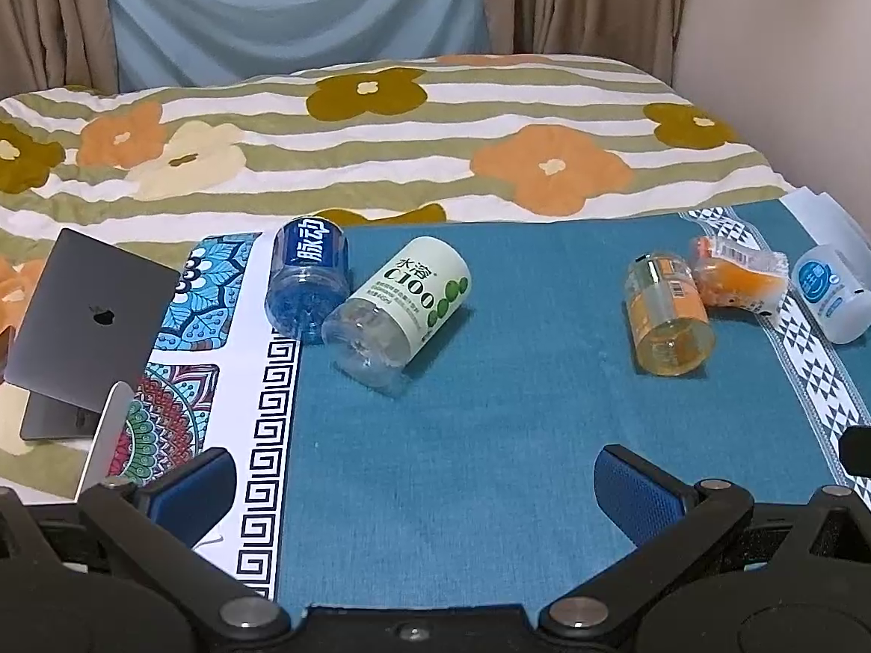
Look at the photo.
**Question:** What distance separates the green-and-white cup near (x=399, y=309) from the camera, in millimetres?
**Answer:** Roughly 376 millimetres.

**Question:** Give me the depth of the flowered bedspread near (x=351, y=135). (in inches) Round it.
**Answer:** The flowered bedspread near (x=351, y=135) sits about 41 inches away.

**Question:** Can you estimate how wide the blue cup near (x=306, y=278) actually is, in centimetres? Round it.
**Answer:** Somewhere near 6 centimetres.

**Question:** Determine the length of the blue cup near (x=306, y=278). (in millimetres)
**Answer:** I'd guess 100 millimetres.

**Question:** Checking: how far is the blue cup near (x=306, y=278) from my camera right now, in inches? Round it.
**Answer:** Looks like 16 inches.

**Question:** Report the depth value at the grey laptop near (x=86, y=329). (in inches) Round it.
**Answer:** Approximately 25 inches.

